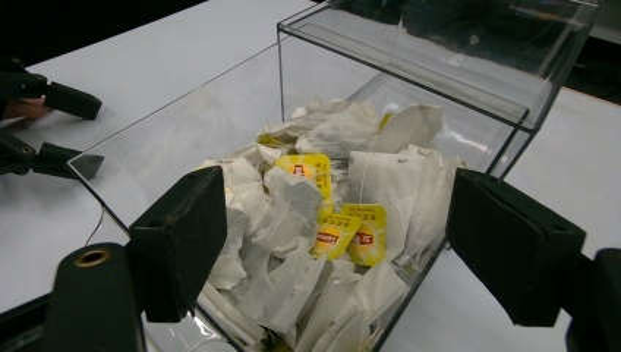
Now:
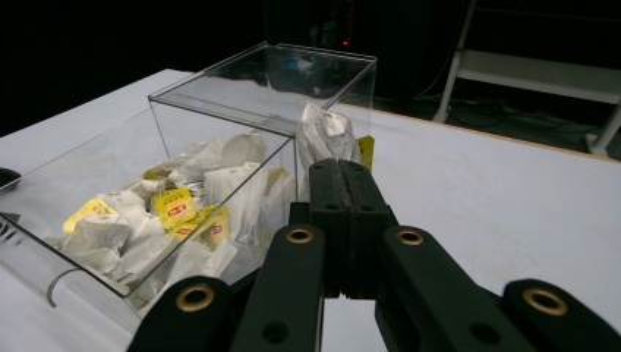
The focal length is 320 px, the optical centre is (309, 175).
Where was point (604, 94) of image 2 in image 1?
out of view
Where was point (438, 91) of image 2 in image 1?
[541, 47]
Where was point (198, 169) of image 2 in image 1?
[337, 142]
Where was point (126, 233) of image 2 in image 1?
[243, 224]
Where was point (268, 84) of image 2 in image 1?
[400, 22]
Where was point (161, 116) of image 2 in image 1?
[287, 55]
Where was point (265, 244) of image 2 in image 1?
[419, 263]
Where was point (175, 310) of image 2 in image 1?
on the gripper
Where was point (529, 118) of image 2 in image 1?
out of view
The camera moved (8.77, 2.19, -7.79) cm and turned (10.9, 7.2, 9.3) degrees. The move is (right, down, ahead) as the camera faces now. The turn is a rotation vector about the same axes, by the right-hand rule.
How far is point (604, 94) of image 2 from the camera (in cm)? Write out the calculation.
In image 1: out of view, so can't triangulate
Depth by eye ≈ 143.3 cm
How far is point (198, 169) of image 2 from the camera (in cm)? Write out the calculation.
In image 1: (337, 142)
Lens distortion: small
Corrected for the turn = (337, 142) rotated by (-10.9, -7.2, -9.3) degrees = (296, 202)
Parallax in x = 296 - 198 = 98 px
Pixels from centre = 296 - 309 = -13 px
Depth = (focal length · move right - pixels from centre · move ahead) / parallax = (320 · 8.77 - (-13) · (-7.79)) / 98 = (2806.4 - 101.27) / 98 = 2705.13 / 98 = 27.6 cm
